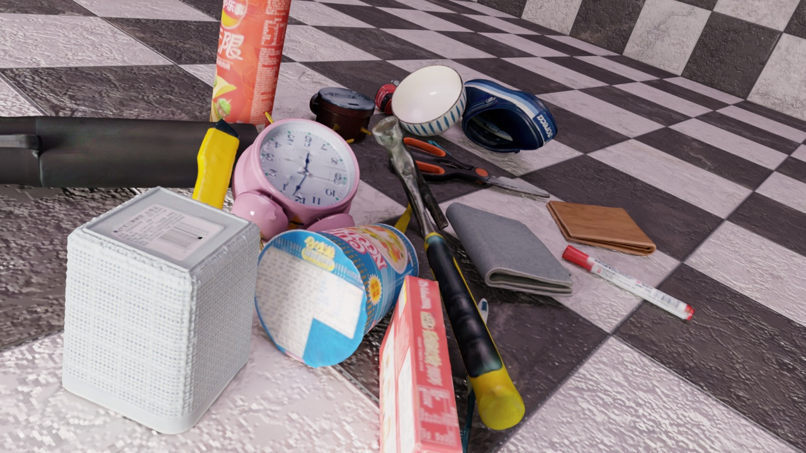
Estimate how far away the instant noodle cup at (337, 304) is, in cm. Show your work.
Edge pixels: (256, 275), (417, 275)
Physical size across the view ≈ 12.4 cm
Size in the image = 417 − 256 = 161 px
Focal length ≈ 580 px
Depth = focal length × physical size / size in the image = 580 × 12.4 / 161 = 44.7 cm
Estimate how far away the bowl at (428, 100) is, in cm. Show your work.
Edge pixels: (390, 100), (465, 100)
Physical size across the view ≈ 11.7 cm
Size in the image = 465 − 390 = 75 px
Depth = focal length × physical size / size in the image = 580 × 11.7 / 75 = 90.5 cm
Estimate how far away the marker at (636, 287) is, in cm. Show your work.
Edge pixels: (564, 251), (692, 315)
Physical size across the view ≈ 15.7 cm
Size in the image = √((692 − 564)² + (315 − 251)²) = 143 px
Depth = focal length × physical size / size in the image = 580 × 15.7 / 143 = 63.7 cm
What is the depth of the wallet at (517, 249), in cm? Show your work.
Edge pixels: (447, 207), (571, 294)
Physical size across the view ≈ 15.6 cm
Size in the image = √((571 − 447)² + (294 − 207)²) = 151 px
Depth = focal length × physical size / size in the image = 580 × 15.6 / 151 = 59.9 cm
